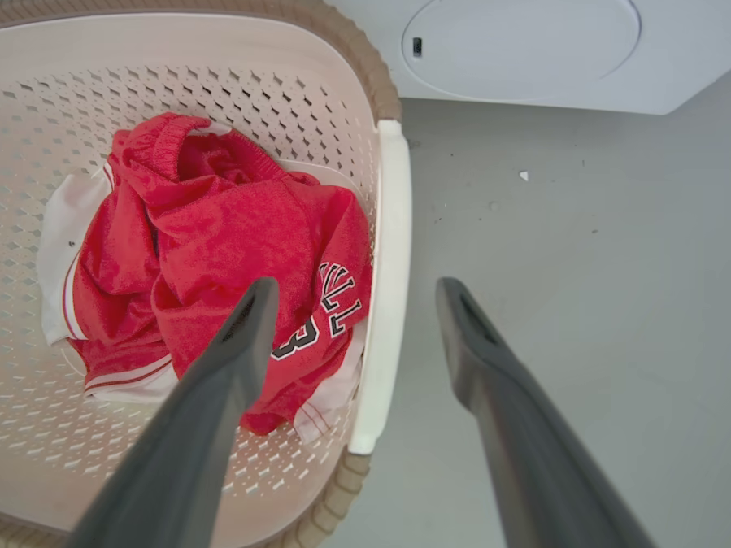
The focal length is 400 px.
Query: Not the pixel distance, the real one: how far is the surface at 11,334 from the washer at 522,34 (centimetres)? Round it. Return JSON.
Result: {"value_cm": 40}
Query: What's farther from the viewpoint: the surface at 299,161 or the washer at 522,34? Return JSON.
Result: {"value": "surface at 299,161"}
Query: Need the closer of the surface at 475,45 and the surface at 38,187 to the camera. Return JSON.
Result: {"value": "surface at 475,45"}
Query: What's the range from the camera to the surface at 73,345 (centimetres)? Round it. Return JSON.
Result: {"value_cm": 31}
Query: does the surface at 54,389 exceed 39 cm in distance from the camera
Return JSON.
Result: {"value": false}
